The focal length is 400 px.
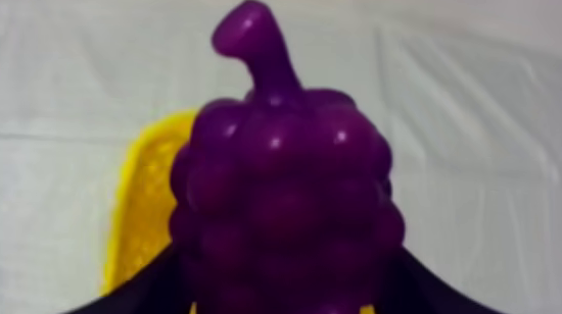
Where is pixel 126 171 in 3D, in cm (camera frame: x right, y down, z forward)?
(-9.8, 0.9, 23.9)

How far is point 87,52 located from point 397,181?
0.353m

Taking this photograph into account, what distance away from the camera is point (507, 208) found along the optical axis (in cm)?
39.8

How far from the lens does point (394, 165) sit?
39.2cm

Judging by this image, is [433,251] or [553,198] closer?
[433,251]

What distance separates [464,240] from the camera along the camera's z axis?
37.8 cm

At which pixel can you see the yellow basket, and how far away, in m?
(143, 205), 0.243 m

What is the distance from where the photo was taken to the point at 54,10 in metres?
0.390

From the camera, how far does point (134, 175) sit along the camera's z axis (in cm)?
24.1

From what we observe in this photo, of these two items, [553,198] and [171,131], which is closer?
[171,131]

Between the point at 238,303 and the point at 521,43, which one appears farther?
the point at 521,43

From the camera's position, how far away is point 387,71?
1.401 feet

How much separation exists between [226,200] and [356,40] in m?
0.379

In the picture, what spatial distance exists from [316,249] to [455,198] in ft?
1.125

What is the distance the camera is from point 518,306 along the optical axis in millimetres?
362

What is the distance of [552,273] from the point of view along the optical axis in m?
0.380

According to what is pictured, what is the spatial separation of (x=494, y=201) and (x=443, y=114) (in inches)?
4.51

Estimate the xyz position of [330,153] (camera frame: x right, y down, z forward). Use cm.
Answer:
(1.2, -0.1, 9.7)
